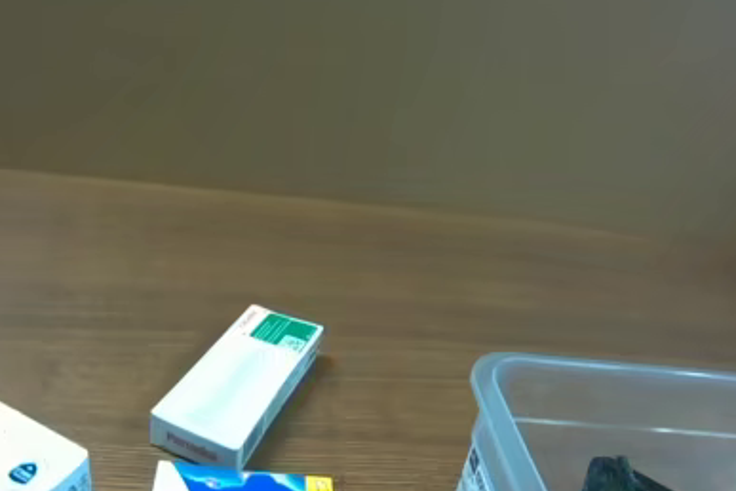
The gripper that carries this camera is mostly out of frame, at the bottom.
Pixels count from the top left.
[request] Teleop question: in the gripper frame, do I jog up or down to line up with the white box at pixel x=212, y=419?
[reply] down
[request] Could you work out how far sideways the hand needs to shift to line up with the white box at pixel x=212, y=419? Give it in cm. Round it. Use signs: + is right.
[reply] -4
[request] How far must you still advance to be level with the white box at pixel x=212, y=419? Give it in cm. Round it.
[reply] 17
